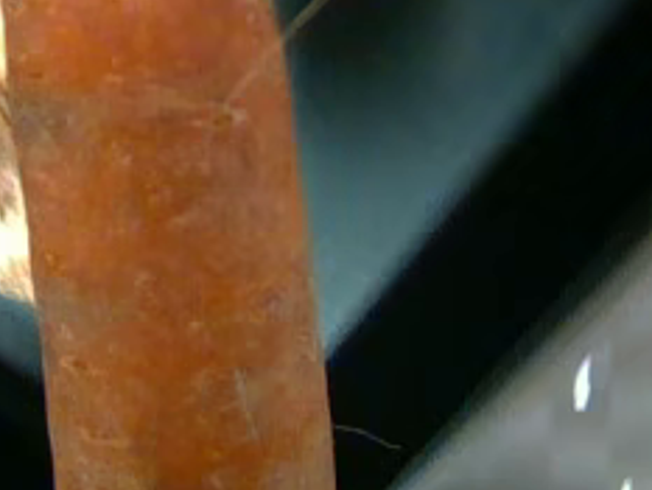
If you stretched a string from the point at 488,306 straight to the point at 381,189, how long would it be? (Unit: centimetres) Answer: roughly 3.2 cm
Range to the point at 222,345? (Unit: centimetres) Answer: roughly 7.7 cm
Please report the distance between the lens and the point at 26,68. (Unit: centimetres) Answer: roughly 7.8 cm
